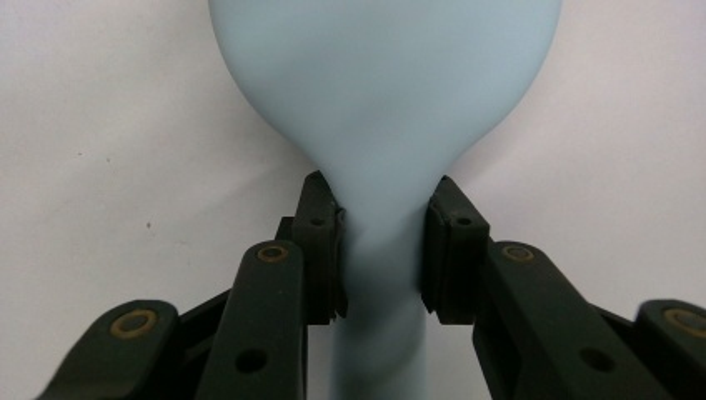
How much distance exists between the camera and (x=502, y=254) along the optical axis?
0.243 ft

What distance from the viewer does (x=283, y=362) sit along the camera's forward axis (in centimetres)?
4.9

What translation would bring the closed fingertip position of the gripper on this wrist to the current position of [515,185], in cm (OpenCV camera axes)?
(4.4, -0.7, 0.8)

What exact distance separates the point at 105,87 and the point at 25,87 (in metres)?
0.022

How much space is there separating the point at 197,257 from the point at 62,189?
4.5cm

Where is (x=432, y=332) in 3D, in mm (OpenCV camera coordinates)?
(27, 45, 124)

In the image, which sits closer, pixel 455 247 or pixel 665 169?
pixel 455 247

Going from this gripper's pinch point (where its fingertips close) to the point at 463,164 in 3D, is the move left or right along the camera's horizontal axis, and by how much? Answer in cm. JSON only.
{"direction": "right", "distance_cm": 2.6}

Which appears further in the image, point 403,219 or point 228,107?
point 228,107

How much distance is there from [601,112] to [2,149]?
187mm

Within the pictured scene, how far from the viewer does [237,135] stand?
0.366 ft

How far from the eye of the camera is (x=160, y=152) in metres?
0.111

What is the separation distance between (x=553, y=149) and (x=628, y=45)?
0.040 m

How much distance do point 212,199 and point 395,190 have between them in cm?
6.3

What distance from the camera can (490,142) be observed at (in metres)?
0.117

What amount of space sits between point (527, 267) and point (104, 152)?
4.71 inches

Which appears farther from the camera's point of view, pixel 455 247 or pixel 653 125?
pixel 653 125

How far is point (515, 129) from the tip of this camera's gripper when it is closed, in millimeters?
50

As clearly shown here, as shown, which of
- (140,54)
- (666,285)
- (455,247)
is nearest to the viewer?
(455,247)

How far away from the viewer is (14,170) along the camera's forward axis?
10.8 cm

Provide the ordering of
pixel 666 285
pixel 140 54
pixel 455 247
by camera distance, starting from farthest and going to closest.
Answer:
pixel 666 285 → pixel 140 54 → pixel 455 247

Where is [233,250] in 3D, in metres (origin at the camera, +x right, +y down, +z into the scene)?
(-0.038, 0.016, 0.116)

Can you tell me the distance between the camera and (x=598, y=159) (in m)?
0.120

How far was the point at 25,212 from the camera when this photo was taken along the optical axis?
110 mm

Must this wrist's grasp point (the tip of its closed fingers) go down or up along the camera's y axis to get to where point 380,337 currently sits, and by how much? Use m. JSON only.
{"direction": "down", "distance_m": 0.031}

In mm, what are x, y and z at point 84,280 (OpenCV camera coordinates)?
(-85, 26, 114)

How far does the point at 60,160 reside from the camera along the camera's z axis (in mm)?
109
